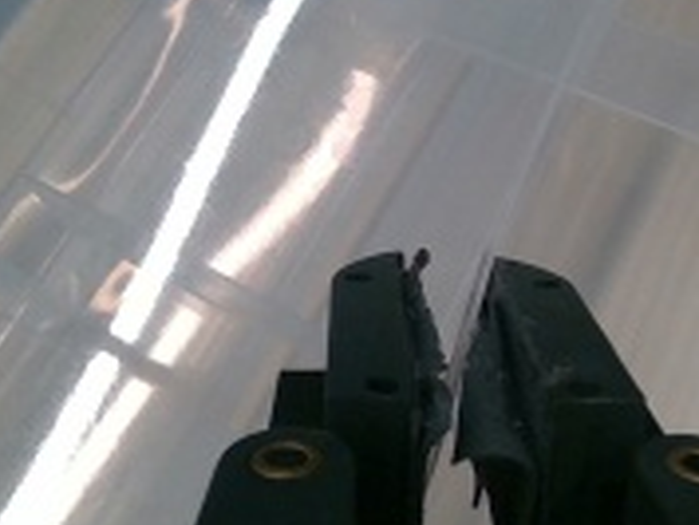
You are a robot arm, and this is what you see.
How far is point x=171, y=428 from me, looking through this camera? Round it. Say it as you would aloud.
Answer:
Thirty-one centimetres
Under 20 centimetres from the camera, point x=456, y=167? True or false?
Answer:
False
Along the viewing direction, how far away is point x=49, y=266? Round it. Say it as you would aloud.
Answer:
Thirty-four centimetres
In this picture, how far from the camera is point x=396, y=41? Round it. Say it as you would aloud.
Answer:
Thirty-six centimetres
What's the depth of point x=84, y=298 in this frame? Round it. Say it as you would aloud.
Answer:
Thirty-three centimetres
